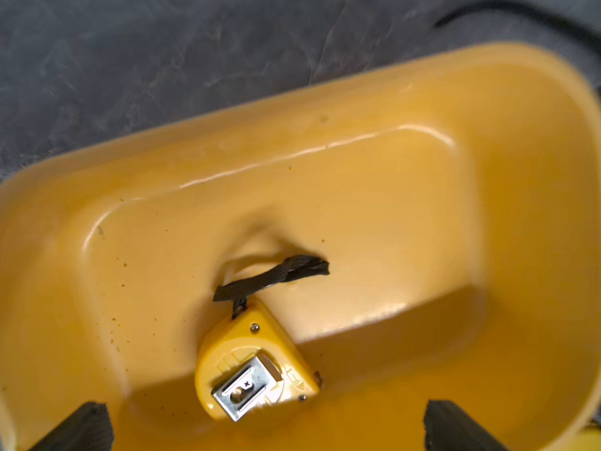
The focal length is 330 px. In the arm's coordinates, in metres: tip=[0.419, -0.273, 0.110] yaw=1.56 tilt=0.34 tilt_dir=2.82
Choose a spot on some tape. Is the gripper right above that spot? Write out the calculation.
Tape: at (253, 369)
Spot straight below the gripper: (243, 327)
Error right in the picture ≈ 0.004 m
Error up in the picture ≈ -0.019 m
Picture right, in the arm's axes = (cos(yaw), sin(yaw)) = (cos(1.56), sin(1.56)) = (0.011, 1.000)
Picture up, in the arm's axes = (-sin(yaw), cos(yaw)) = (-1.000, 0.011)
Move = error right × picture right + error up × picture up = 0.004 × (0.011, 1.000) + (-0.019) × (-1.000, 0.011) = (0.019, 0.004) m
Target = tip + move = (0.419, -0.273) + (0.019, 0.004) = (0.438, -0.269) m
Distance to move = √(0.019² + 0.004²) = 0.019 m
Lined up (within 0.02 m)? 0.019 < 0.02, so yes
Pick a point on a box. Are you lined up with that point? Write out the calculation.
Box: at (523, 207)
Spot straight below the gripper: (243, 327)
Error right in the picture ≈ 0.140 m
Error up in the picture ≈ 0.055 m
Picture right, in the arm's axes = (cos(yaw), sin(yaw)) = (cos(1.56), sin(1.56)) = (0.011, 1.000)
Picture up, in the arm's axes = (-sin(yaw), cos(yaw)) = (-1.000, 0.011)
Move = error right × picture right + error up × picture up = 0.140 × (0.011, 1.000) + 0.055 × (-1.000, 0.011) = (-0.053, 0.141) m
Target = tip + move = (0.419, -0.273) + (-0.053, 0.141) = (0.366, -0.132) m
Distance to move = √((-0.053)² + 0.141²) = 0.151 m
Lined up (within 0.02 m)? 0.151 ≥ 0.02, so no
